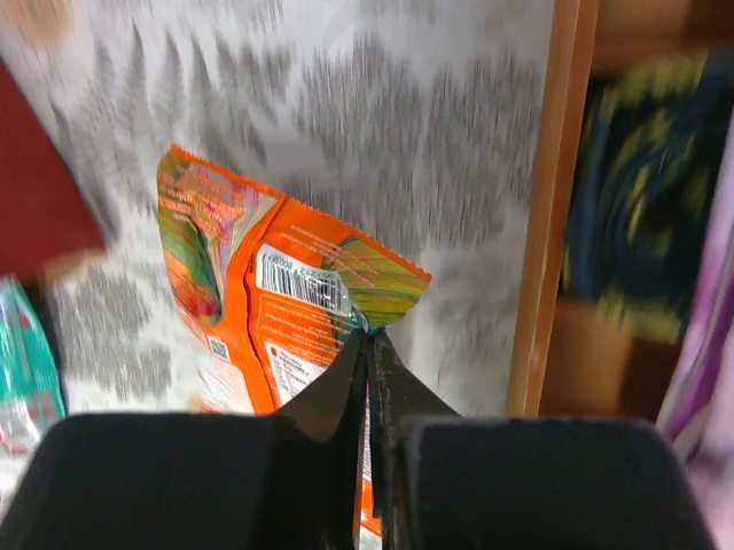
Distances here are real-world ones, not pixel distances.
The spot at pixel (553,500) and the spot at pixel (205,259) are 0.162 meters apart.
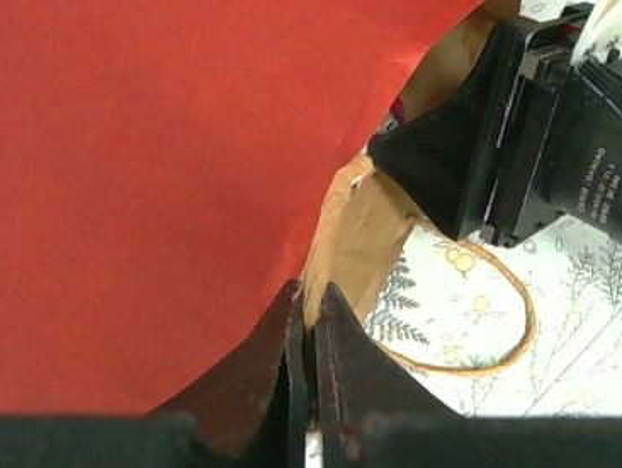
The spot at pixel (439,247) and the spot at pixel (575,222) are 0.076 meters apart.
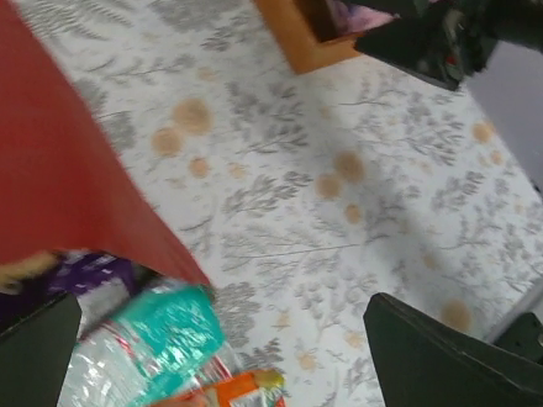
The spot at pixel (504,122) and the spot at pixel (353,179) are 0.292 meters apart.
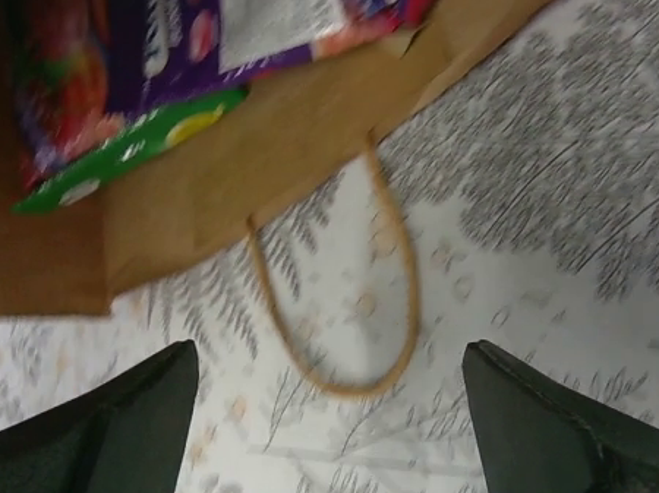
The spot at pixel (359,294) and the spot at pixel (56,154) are 0.169 meters apart.
